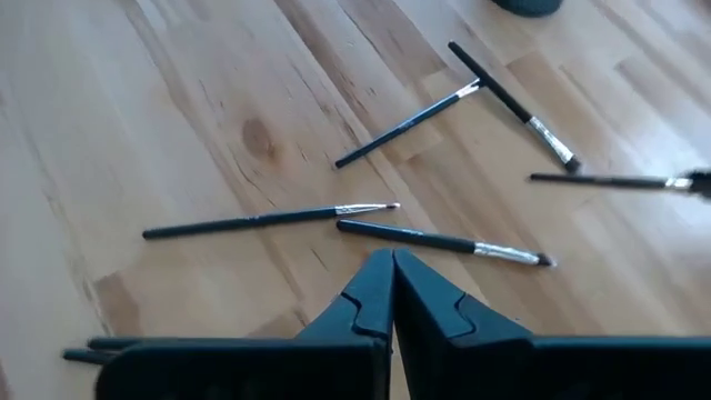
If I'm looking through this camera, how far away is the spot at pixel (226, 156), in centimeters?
21.9 cm
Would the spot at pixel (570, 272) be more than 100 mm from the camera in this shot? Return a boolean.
True
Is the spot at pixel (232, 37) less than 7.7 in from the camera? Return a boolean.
False
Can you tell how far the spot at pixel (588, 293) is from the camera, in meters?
0.221 m
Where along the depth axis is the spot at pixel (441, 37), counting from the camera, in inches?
11.2 in
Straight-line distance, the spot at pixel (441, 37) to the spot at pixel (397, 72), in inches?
2.2 in
